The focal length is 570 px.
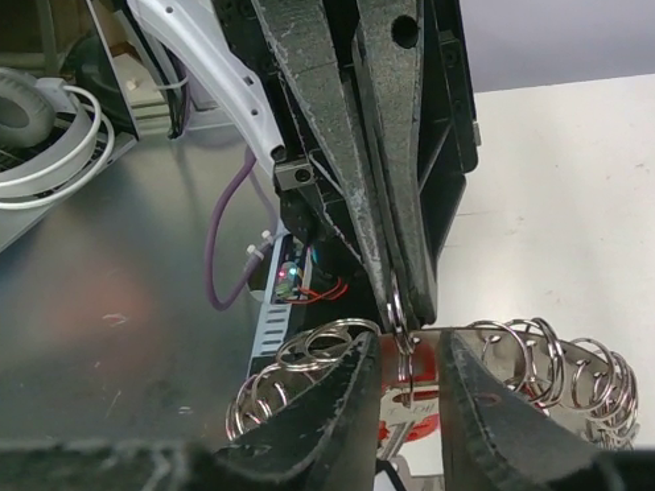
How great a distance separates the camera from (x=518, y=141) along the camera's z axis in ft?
2.027

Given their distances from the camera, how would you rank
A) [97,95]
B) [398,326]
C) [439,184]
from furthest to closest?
1. [97,95]
2. [439,184]
3. [398,326]

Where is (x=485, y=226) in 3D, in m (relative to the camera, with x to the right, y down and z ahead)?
(0.156, -0.019, 0.547)

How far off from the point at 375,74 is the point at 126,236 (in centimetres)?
56.4

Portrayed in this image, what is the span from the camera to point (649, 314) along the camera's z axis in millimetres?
437

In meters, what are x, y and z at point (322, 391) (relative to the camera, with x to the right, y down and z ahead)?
(-0.001, 0.026, 0.102)

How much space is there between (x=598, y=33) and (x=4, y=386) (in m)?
0.757

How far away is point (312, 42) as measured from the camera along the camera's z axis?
0.547ft

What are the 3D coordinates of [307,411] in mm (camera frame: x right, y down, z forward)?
(-3, 27, 92)

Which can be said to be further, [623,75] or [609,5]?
[623,75]

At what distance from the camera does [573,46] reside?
699 millimetres

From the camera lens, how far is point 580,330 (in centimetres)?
44.5

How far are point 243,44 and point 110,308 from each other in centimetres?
46.8

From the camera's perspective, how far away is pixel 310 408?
3.65 inches

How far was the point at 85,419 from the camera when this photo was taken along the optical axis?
0.522 m

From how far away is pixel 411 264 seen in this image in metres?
0.155

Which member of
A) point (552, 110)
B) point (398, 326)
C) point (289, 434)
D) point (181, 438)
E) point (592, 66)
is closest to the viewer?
point (289, 434)

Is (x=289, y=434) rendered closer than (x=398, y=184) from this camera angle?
Yes

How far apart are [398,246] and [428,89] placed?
66 millimetres

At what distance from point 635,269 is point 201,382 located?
0.395 meters

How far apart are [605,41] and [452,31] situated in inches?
24.01

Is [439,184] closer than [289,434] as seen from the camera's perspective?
No

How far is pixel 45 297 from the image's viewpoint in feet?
2.096
